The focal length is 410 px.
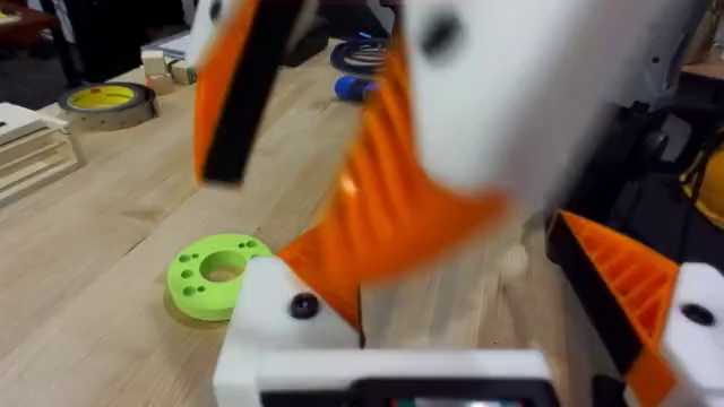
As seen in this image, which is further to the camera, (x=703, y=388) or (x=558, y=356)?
(x=558, y=356)

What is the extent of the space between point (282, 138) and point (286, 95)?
149 millimetres

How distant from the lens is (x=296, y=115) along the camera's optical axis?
633 mm

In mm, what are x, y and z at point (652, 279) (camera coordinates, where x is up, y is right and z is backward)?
(-18, 71, -100)

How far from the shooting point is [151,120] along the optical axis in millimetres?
585

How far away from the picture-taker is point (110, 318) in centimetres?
32.6

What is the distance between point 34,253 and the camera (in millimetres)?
372

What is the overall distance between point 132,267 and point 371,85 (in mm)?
450

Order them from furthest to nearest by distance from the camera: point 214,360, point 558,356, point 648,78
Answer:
point 648,78 > point 558,356 > point 214,360

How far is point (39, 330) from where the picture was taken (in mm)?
312

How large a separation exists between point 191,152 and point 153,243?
0.17m

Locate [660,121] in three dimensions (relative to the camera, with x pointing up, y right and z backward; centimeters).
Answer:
(7.7, 27.0, -36.9)

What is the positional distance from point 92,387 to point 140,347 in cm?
3.7

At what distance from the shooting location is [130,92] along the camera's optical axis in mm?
596

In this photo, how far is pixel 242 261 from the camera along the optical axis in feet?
1.21

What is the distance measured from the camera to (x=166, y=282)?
35.8 centimetres

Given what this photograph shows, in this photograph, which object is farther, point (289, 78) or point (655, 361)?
point (289, 78)

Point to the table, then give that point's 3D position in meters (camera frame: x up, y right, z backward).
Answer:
[102,237], at (-0.029, -0.246, -0.394)
